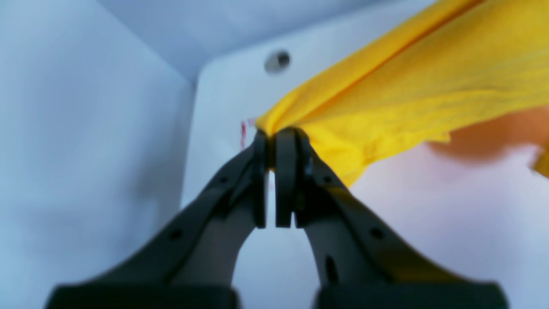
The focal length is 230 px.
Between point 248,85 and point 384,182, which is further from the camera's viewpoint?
point 248,85

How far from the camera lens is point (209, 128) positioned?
1.615 ft

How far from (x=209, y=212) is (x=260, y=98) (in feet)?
1.34

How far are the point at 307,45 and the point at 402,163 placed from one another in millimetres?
276

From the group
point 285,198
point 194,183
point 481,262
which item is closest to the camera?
point 285,198

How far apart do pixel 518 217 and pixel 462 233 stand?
0.06m

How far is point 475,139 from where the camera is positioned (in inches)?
12.21

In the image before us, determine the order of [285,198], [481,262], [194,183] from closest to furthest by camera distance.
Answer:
[285,198], [481,262], [194,183]

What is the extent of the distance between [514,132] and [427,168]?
107 millimetres

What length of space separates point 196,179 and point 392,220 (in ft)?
1.17

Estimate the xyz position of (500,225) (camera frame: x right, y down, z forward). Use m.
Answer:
(0.265, 0.082, 0.274)

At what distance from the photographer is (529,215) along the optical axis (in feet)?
0.88

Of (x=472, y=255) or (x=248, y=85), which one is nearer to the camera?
(x=472, y=255)

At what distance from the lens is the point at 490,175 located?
0.29 m

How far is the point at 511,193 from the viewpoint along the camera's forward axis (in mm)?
281

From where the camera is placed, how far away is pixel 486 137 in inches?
12.00

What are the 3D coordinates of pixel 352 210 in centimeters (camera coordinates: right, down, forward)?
(2.2, 1.6, 7.1)

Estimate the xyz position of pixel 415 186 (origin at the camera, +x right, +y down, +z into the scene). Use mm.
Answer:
(192, 41, 327)

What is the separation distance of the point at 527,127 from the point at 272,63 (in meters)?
0.40

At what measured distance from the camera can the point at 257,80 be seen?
0.47 metres

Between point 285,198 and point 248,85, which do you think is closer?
point 285,198

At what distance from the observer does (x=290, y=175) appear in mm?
91

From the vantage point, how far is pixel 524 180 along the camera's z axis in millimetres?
279
